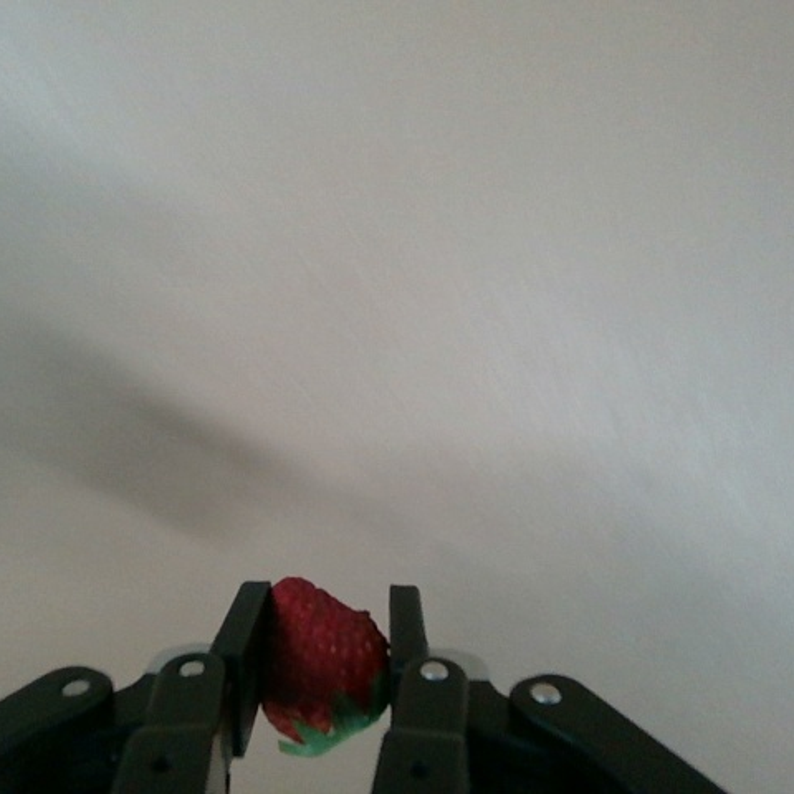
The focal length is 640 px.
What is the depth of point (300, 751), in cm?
14.3
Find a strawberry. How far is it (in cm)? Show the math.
Position in the image: (320, 660)
Endpoints: (324, 591), (324, 751)
Span in the image = 751 - 591 = 160 px
True span ≈ 3.3 cm
Distance = focal length · true span / span in the image = 640 · 3.3 / 160 = 13.2 cm
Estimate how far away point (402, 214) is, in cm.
23.4
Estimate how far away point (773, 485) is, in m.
0.263
